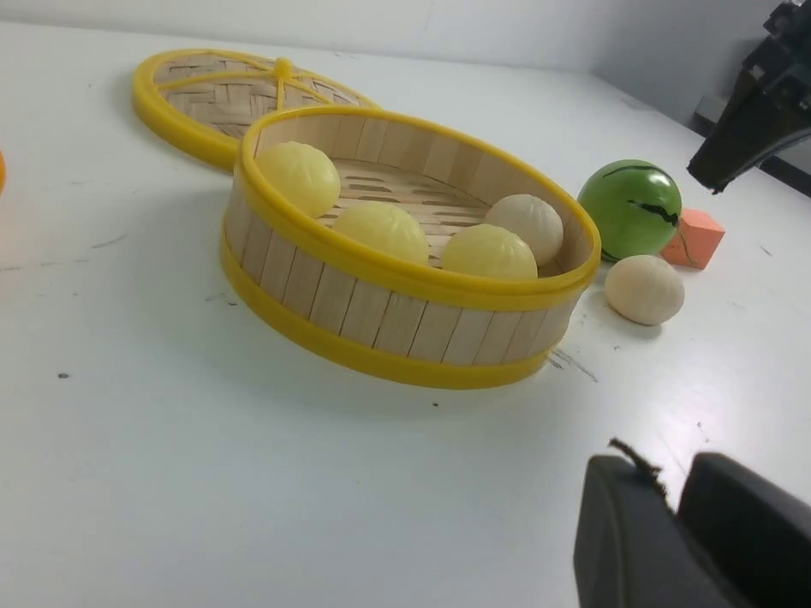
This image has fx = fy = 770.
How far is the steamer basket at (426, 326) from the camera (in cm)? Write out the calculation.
Actual span ≈ 19.9 cm
Edge pixels: (231, 192), (574, 306)
Span in the image = √((574 − 231)² + (306 − 192)²) = 361 px
Distance from the camera = focal length × actual span ÷ span in the image = 770 × 19.9 ÷ 361 = 42.4 cm
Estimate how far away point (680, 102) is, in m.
1.289
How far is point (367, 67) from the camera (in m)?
0.852
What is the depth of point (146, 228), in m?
0.456
